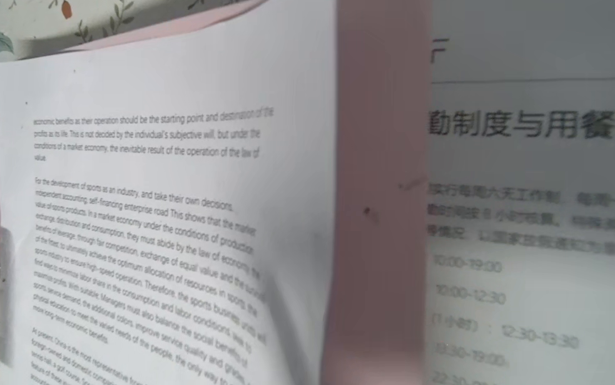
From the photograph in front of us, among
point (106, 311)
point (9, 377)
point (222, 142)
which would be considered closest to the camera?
point (222, 142)

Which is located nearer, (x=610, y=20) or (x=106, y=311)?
(x=610, y=20)

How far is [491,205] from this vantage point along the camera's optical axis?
16.1 centimetres

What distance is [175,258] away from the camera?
0.526 ft

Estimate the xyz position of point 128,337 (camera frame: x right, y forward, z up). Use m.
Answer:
(-0.077, 0.171, -0.058)

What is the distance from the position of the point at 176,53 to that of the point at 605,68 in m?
0.146

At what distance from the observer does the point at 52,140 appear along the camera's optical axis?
186 millimetres

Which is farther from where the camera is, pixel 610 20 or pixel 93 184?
pixel 93 184

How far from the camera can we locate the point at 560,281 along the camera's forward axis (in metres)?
0.158

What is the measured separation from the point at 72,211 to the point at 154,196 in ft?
0.170

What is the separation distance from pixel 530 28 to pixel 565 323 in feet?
0.301

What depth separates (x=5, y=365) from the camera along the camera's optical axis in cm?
20.3

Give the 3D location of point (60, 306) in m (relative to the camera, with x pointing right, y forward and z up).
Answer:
(-0.119, 0.186, -0.052)

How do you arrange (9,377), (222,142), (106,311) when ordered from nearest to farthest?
1. (222,142)
2. (106,311)
3. (9,377)

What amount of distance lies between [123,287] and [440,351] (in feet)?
0.411

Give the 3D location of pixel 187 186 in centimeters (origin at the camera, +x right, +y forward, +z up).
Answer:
(-4.7, 15.8, 0.2)

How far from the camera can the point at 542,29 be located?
0.158 metres

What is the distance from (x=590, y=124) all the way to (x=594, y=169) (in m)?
0.014

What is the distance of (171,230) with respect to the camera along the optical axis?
16.0 cm

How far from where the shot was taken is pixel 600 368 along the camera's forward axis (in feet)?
0.511

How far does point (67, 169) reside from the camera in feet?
0.599

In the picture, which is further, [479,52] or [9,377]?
[9,377]

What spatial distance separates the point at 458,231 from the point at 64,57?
0.183m
